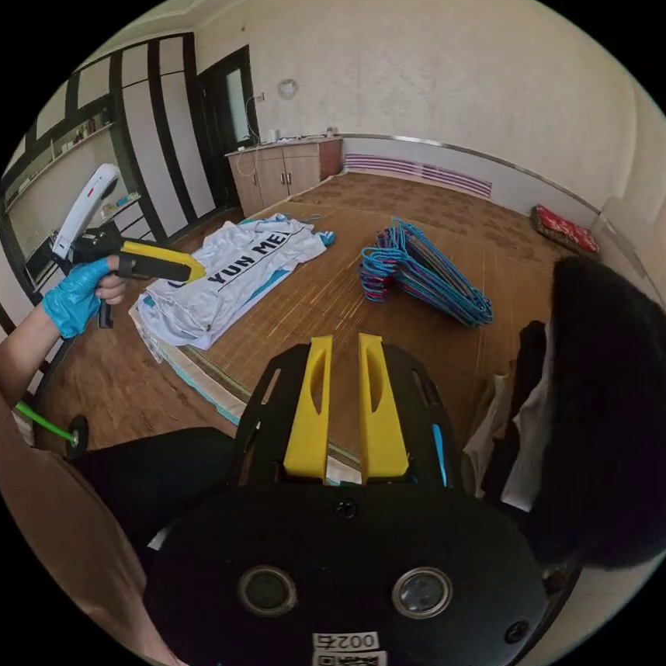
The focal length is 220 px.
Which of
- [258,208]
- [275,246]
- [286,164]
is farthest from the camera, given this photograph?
[258,208]

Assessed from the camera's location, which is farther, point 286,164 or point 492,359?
point 286,164

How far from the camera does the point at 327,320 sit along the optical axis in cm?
54.2

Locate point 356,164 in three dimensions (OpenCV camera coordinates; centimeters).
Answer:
(18.8, -149.5, 159.2)

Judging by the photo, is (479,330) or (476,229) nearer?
(479,330)

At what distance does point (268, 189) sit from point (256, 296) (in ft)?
5.84

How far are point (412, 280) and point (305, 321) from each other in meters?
0.29

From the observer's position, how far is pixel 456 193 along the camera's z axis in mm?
1286

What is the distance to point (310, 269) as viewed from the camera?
2.250ft

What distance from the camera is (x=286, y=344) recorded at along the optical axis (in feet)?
1.65

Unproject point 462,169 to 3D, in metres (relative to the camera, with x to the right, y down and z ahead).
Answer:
(0.969, -1.271, 1.213)

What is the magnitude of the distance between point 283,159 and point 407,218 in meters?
1.33

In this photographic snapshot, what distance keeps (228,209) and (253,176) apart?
146.4 centimetres

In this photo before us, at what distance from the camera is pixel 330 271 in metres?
0.68

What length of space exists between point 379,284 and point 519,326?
0.45m

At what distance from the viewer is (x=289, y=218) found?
3.101ft

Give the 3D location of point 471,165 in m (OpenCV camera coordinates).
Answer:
(1.024, -1.284, 1.152)

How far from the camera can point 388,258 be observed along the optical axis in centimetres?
49.1

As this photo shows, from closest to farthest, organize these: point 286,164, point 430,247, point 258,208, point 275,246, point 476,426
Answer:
point 476,426 < point 430,247 < point 275,246 < point 286,164 < point 258,208

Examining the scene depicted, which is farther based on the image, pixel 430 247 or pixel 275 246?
pixel 275 246

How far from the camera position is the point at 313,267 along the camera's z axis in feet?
2.28

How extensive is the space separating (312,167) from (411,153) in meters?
0.80

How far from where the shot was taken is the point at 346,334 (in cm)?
51.1
